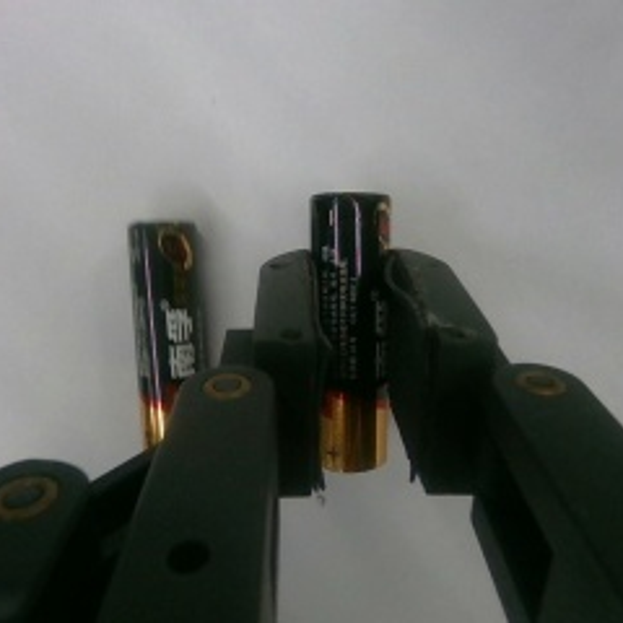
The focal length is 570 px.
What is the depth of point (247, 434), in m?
0.065
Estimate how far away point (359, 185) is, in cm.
11.8
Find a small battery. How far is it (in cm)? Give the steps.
Location: (170, 312)
Edges: (137, 334), (204, 330)
Apparent size = √((204 - 137)² + (334 - 330)²) = 67 px
True size ≈ 1.3 cm
Distance from the camera = focal length · true size / apparent size = 570 · 1.3 / 67 = 11.1 cm
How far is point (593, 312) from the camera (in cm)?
11.5
